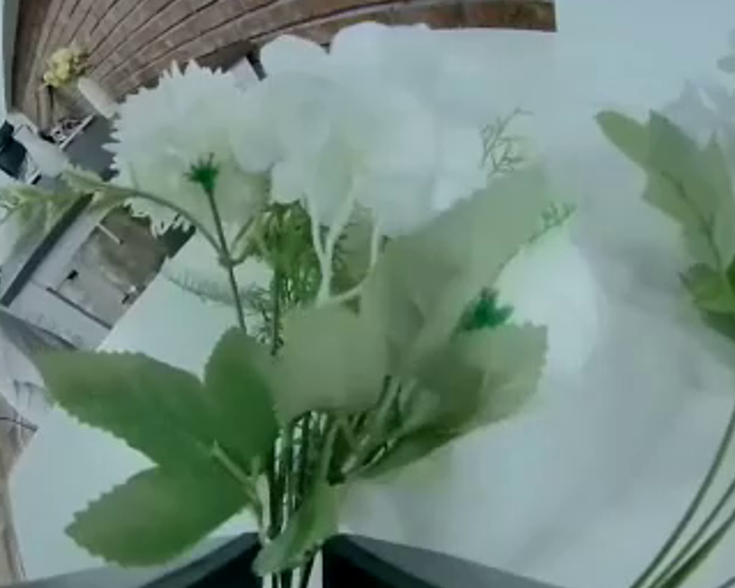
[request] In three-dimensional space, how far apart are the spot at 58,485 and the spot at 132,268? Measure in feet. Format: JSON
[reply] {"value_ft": 6.6}
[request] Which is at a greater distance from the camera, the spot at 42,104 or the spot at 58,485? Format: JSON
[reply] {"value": "spot at 42,104"}
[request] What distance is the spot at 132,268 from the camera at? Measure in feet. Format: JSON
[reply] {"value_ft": 5.8}
